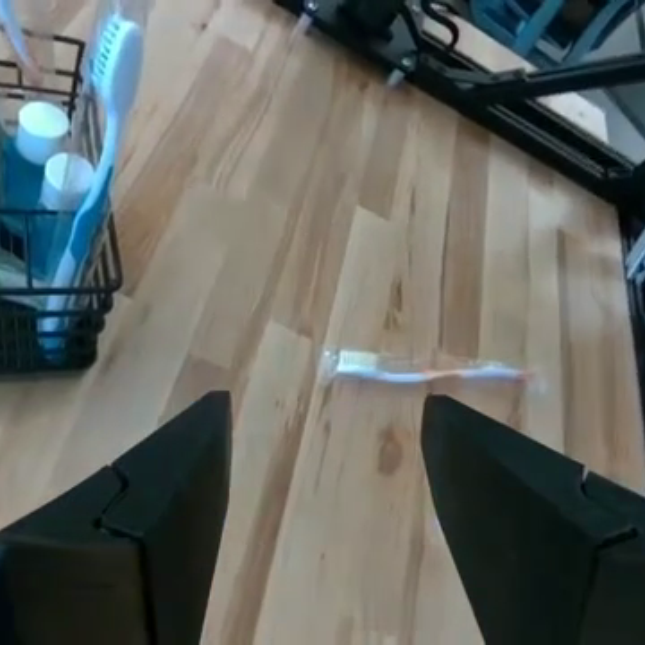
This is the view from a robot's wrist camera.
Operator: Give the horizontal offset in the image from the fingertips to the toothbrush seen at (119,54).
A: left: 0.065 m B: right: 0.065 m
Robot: A
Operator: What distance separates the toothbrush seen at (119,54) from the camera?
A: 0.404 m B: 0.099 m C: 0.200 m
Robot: C
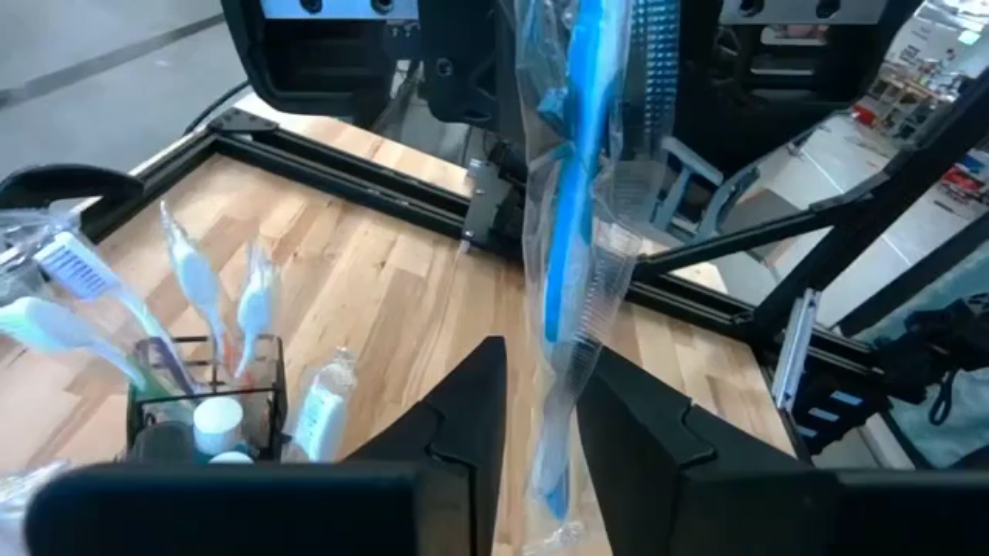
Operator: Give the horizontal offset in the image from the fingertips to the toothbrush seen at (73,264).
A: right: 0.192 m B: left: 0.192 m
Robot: B
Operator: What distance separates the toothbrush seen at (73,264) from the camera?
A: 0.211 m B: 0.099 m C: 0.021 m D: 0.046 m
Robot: A
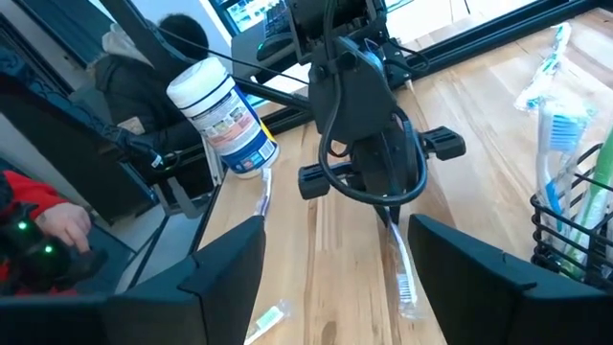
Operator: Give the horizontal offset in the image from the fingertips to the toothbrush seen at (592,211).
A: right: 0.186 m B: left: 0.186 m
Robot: A
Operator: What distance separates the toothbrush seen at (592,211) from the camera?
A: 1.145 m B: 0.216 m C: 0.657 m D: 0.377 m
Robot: B
